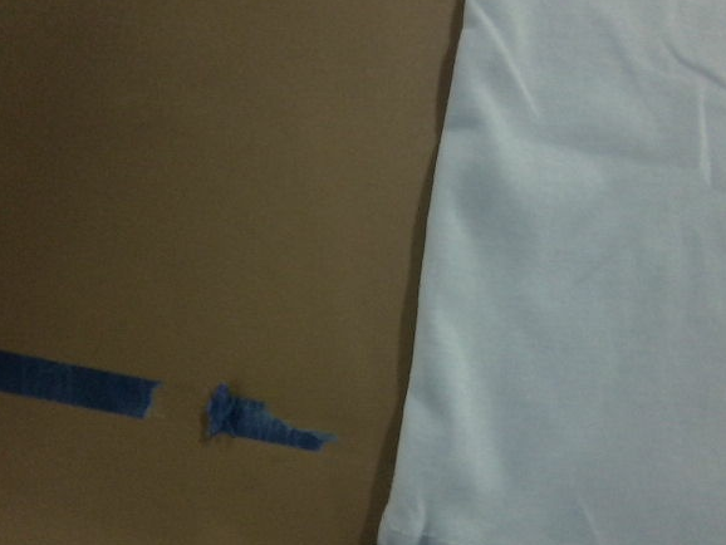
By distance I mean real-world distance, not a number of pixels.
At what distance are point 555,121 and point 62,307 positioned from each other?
151 mm

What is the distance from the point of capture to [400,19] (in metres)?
0.17

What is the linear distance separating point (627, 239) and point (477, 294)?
0.167 ft

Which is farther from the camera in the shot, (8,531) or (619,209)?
(619,209)

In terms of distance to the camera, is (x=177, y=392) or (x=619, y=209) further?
(x=619, y=209)

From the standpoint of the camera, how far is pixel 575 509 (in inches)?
6.66

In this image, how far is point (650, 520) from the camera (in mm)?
173

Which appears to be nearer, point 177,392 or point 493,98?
point 177,392

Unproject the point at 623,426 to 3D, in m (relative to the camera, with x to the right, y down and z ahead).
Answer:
(0.077, 0.046, 0.174)

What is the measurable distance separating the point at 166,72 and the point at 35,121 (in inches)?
1.48

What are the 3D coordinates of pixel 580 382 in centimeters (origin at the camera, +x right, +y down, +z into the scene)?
(6.4, 3.2, 17.3)

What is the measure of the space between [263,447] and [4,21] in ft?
0.45

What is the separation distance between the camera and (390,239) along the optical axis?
169 millimetres

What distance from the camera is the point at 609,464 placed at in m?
0.17

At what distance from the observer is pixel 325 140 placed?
0.553 feet

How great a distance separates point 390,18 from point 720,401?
15.4 centimetres

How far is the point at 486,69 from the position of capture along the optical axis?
6.99 inches

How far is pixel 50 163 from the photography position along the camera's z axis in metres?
0.16

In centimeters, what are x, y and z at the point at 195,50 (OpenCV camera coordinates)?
(-4.8, -6.3, 16.6)

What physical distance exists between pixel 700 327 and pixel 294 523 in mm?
134

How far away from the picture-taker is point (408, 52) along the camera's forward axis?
0.17 m
